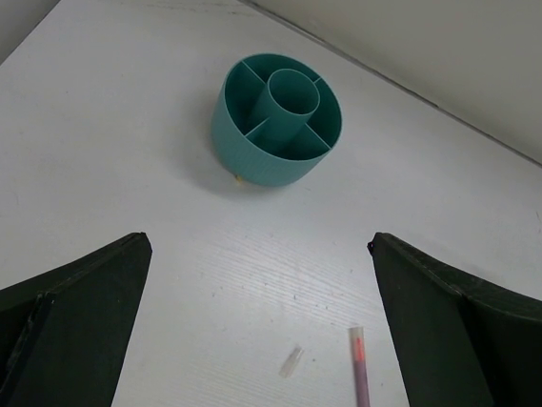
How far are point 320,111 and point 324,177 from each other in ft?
0.325

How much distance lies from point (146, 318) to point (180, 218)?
0.376 ft

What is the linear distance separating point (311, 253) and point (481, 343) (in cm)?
40.6

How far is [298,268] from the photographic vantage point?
46.2 cm

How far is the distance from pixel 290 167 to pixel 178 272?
169 mm

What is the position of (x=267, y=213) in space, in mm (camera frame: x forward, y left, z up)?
(475, 5, -12)

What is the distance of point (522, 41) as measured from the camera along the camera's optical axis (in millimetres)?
552

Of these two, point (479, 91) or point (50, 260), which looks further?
point (479, 91)

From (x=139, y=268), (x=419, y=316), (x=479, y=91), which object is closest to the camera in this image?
(x=419, y=316)

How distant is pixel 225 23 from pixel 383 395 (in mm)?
559

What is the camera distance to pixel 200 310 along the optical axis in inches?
15.91

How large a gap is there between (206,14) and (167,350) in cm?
47.3

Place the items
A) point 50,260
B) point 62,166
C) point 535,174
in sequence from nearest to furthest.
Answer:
point 50,260 < point 62,166 < point 535,174

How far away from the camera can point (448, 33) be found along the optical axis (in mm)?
577

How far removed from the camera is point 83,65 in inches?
18.16

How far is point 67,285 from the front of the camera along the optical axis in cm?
9.2

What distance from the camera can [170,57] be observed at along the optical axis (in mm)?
510

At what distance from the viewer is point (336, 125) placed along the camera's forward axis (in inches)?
17.95

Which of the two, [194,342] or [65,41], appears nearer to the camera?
[194,342]

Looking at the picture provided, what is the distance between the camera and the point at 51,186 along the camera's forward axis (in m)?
0.397

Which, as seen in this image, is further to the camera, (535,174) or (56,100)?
(535,174)

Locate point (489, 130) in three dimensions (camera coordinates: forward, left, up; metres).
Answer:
(0.705, -0.420, 0.141)

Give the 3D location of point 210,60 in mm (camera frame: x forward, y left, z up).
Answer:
(533, 87, 205)
